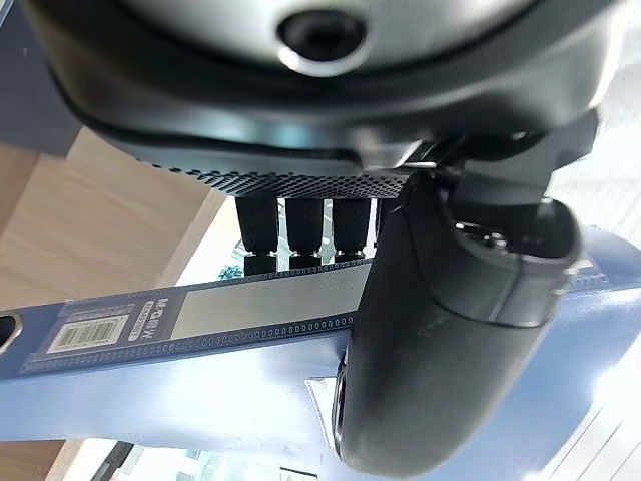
Input: By how much does the camera's distance to pixel x=156, y=444 exceed its distance to pixel x=395, y=266, in centimetres? Number only.
Output: 7.9
Input: Which is nearest the camera out of pixel x=242, y=226 and pixel x=562, y=108?
Output: pixel x=562, y=108
Input: Need depth of pixel x=461, y=335 from the camera. Answer in centimetres. Number only.
Output: 6.5
Input: Camera-to-pixel x=392, y=104 range, in centimetres? Number only.
Output: 5.2
Input: From the camera, how far is pixel x=549, y=314, in centimetres? Number only.
Output: 6.5
Input: distance from pixel x=392, y=104 to pixel x=156, y=444, in centimetres? Number only.
Output: 18.1
Input: Kindly provide the distance between pixel x=395, y=266 and pixel x=461, y=335. Answer in centimetres. Number only.
Output: 2.0
